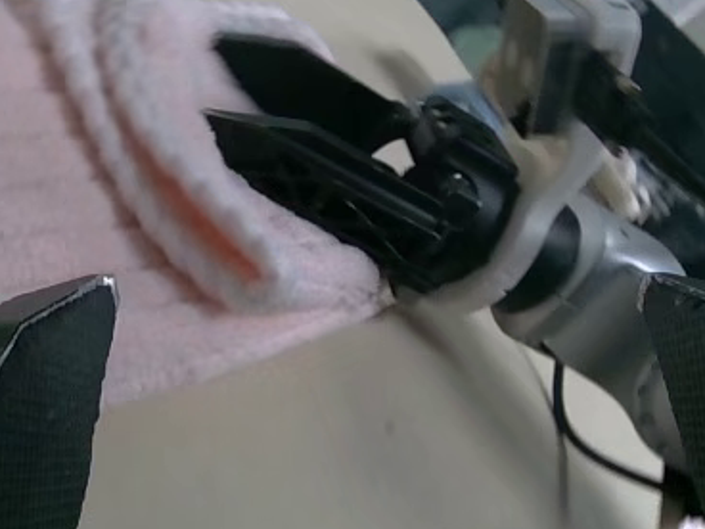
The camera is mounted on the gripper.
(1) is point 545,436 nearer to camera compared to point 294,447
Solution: no
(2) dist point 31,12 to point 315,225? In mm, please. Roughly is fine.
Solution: 94
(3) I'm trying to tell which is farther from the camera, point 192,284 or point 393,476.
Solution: point 393,476
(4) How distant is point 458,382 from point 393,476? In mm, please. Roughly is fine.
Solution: 83
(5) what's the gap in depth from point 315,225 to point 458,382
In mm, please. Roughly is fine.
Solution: 73
